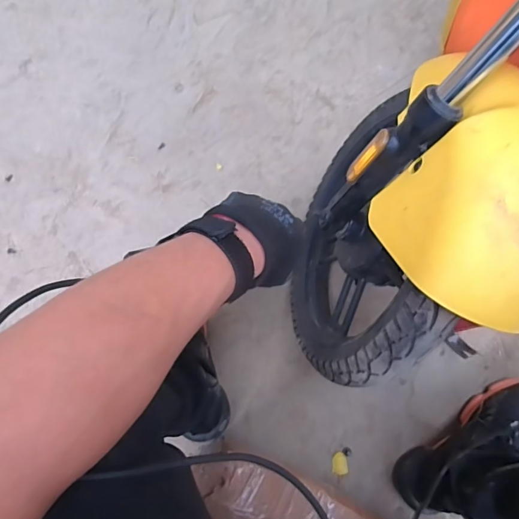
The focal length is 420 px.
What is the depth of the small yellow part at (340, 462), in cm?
67.8
